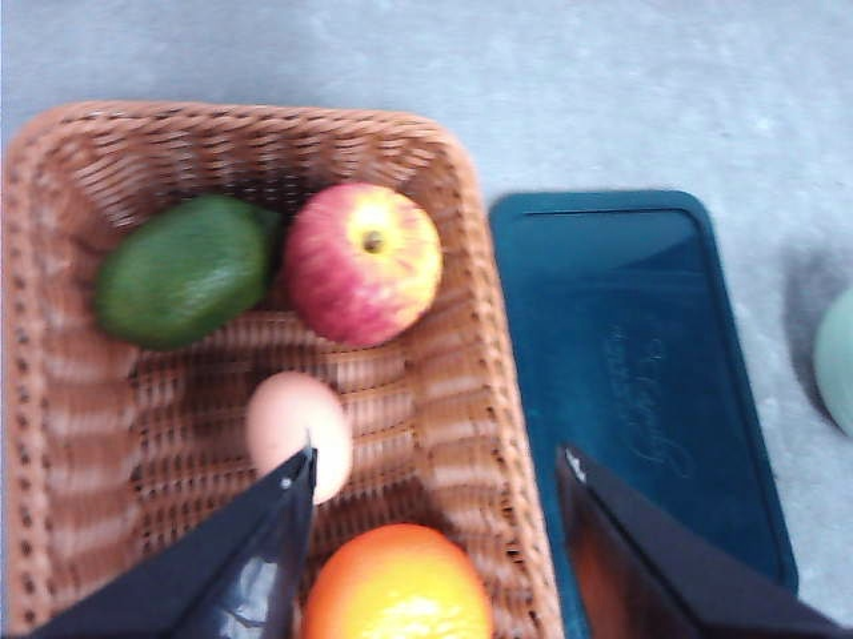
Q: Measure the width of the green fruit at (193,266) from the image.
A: 2 in
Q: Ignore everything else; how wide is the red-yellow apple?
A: 3 in
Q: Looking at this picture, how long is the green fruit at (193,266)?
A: 3 in
